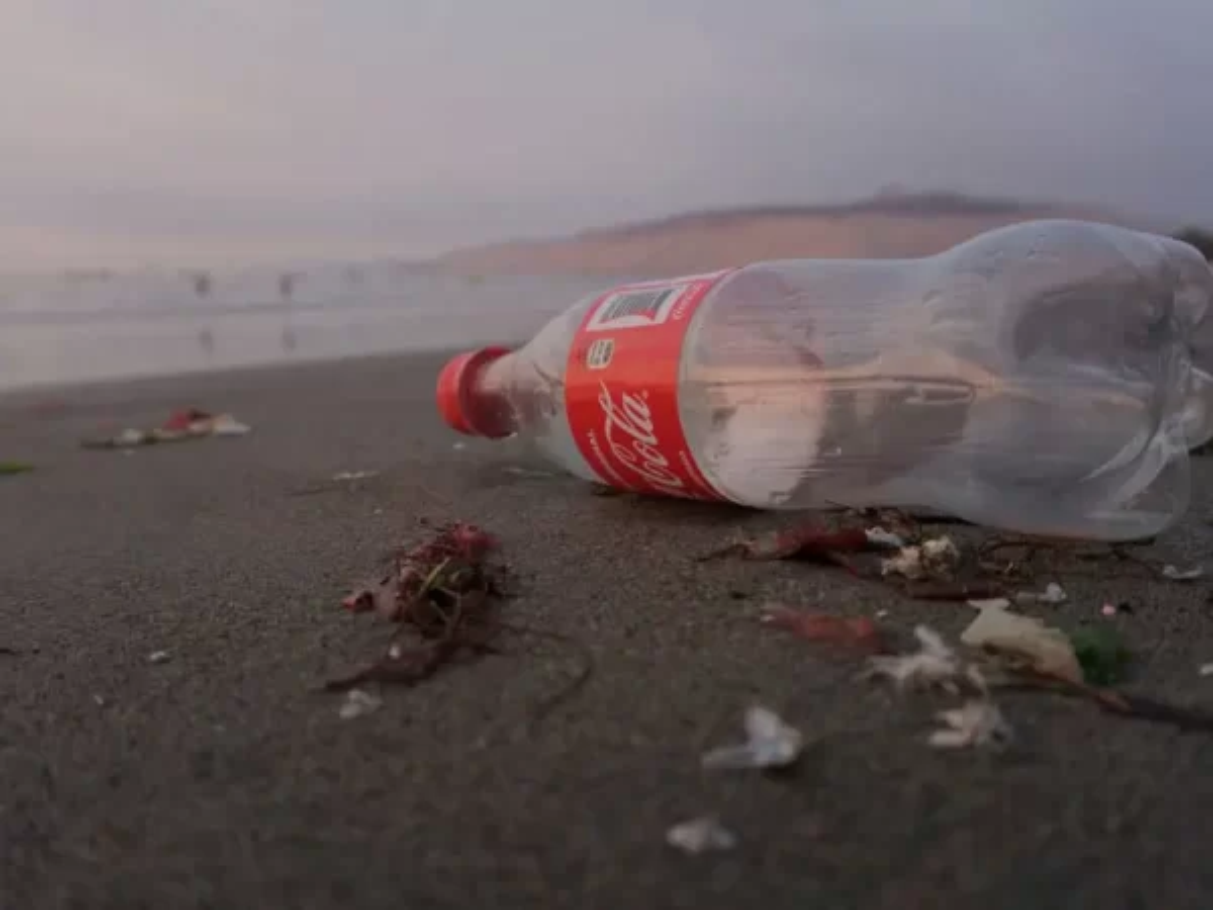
Which of the beach debris at (431, 607) or the barcode on label at (635, 308) is the shorter distance from the camera?
Answer: beach debris
What length does the barcode on label at (635, 308) have? I need it in millimetres. Number only.
Answer: 30
Planning a pinch grasp on the beach debris at (431, 607): how wide is it? I need it in millimetres. Number only.
Answer: 33
Give an estimate of the overall length of the red bottle cap. I need it in millimetres. Number only.
Answer: 28
